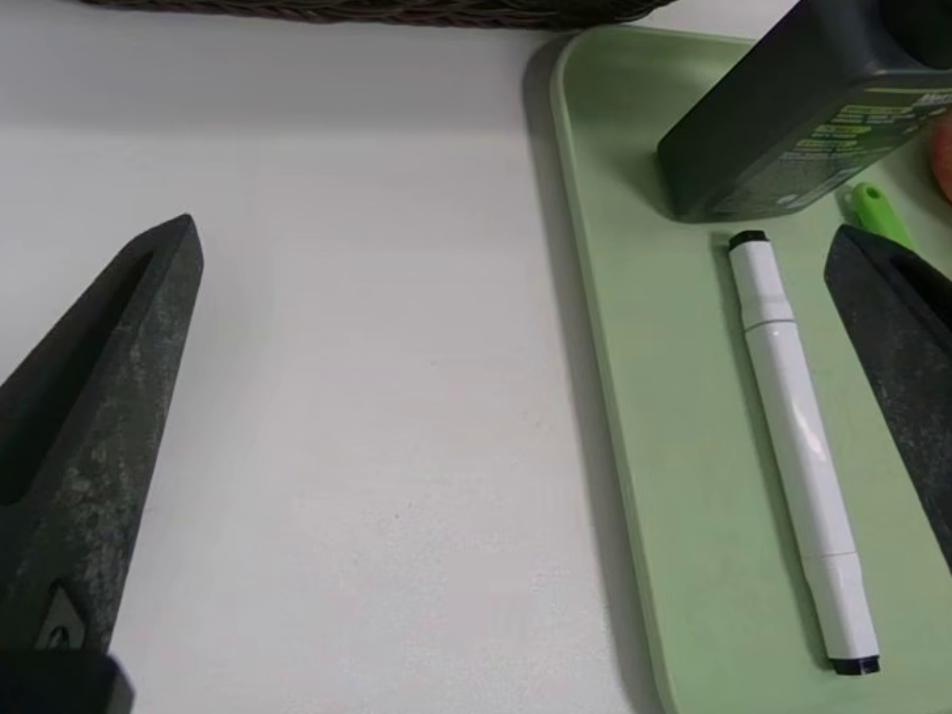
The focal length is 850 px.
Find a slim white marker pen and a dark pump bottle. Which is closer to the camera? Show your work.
Slim white marker pen: pixel (769, 319), depth ≈ 30.4 cm
Dark pump bottle: pixel (880, 54), depth ≈ 23.9 cm
Depths: 23.9 < 30.4
Answer: dark pump bottle
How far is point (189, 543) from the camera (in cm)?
23.6
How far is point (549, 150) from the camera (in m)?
0.323
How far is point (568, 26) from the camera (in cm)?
34.5
